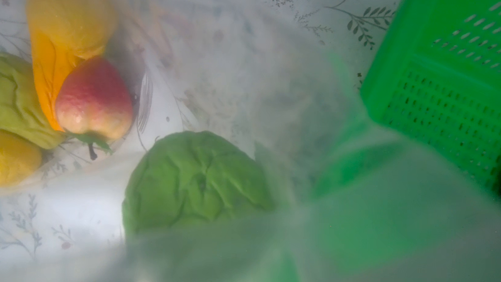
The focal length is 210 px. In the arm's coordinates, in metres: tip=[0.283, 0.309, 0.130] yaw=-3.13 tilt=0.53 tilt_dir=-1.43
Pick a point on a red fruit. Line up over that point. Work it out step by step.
Red fruit: at (93, 98)
Going straight down, the gripper lands at: (227, 203)
Offset right in the image ~ -0.109 m
Offset up in the image ~ 0.089 m
Image right, in the arm's axes = (cos(yaw), sin(yaw)) = (cos(-3.13), sin(-3.13)) = (-1.000, -0.012)
Image up, in the arm's axes = (-sin(yaw), cos(yaw)) = (0.012, -1.000)
Move = offset right * image right + offset up * image up = -0.109 * (-1.000, -0.012) + 0.089 * (0.012, -1.000) = (0.110, -0.088) m
New position = tip + move = (0.283, 0.309) + (0.110, -0.088) = (0.393, 0.221) m
Distance to move = sqrt(0.110**2 + (-0.088)**2) = 0.141 m
Already lined up (within 0.02 m)? 0.141 >= 0.02, so no
